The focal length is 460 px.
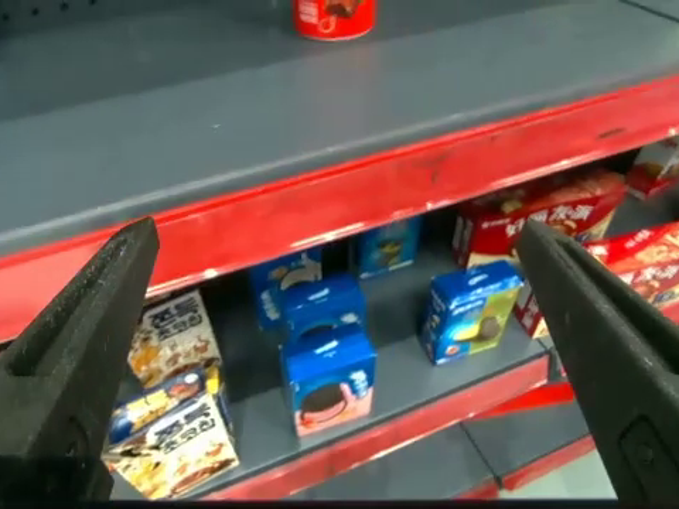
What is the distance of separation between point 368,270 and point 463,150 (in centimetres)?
44.1

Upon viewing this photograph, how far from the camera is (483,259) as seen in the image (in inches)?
28.53

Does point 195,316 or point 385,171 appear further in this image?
point 195,316

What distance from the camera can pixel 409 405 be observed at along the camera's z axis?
59.6cm

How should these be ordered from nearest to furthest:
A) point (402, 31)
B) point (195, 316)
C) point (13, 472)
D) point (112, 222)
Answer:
point (13, 472)
point (112, 222)
point (402, 31)
point (195, 316)

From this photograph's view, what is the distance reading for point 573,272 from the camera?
10.9 cm

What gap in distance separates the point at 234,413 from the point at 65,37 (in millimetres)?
440

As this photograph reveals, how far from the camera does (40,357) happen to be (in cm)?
7.9

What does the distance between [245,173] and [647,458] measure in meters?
0.198

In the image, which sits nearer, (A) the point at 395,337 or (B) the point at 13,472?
(B) the point at 13,472

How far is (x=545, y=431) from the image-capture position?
985 mm

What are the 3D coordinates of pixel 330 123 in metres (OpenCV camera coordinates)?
(-0.007, -0.075, 0.272)

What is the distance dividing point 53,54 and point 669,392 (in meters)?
0.415

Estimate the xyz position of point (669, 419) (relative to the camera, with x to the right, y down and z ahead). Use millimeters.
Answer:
(52, 26, 80)

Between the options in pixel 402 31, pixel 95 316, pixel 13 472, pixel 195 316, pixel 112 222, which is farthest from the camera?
pixel 195 316

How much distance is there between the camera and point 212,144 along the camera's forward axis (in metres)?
0.258

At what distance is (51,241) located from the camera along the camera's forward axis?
20.8 centimetres

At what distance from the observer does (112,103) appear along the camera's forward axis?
0.954ft

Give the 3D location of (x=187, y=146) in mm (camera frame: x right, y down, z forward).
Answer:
(-86, -60, 257)

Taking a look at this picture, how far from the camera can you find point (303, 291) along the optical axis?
0.547m

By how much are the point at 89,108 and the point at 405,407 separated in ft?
1.582

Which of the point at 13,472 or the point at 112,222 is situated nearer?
the point at 13,472

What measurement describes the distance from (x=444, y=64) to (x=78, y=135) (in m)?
0.238
